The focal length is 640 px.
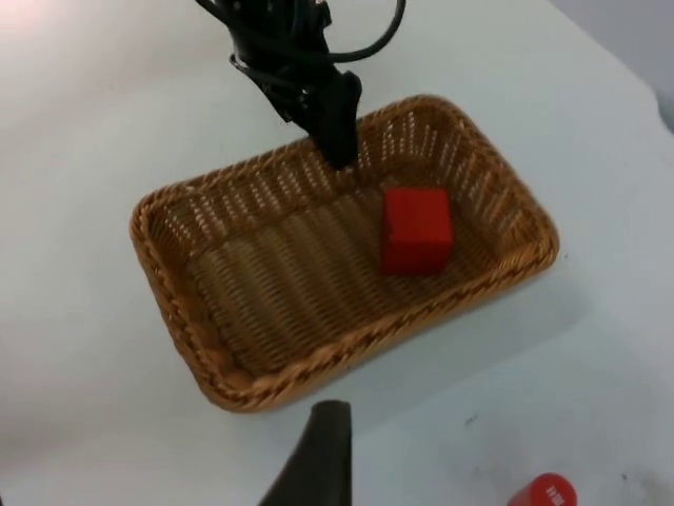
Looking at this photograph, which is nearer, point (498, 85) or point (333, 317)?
point (333, 317)

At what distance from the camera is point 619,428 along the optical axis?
1.588 ft

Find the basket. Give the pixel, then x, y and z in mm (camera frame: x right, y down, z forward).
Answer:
[149,265], at (-135, -4, 465)

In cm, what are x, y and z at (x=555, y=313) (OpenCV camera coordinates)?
(18.2, 3.5, 53.3)

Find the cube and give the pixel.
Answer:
[418, 228]

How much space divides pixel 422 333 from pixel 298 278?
0.362 ft

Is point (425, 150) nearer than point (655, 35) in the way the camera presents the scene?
Yes

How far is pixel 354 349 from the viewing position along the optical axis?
44.5 cm

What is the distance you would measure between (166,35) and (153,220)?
288 millimetres

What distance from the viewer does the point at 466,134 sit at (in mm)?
548

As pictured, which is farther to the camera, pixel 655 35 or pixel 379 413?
pixel 655 35

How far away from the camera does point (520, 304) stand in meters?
0.536

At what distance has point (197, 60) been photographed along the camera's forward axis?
668 millimetres

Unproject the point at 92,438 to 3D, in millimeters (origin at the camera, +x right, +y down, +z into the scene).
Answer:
(-173, 119, 460)

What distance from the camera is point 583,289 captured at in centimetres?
54.6

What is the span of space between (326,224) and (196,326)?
0.527 feet

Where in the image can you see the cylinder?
(542, 491)

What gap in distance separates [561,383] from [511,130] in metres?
0.266

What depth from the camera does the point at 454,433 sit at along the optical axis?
1.557 ft

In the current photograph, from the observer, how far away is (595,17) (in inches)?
27.66
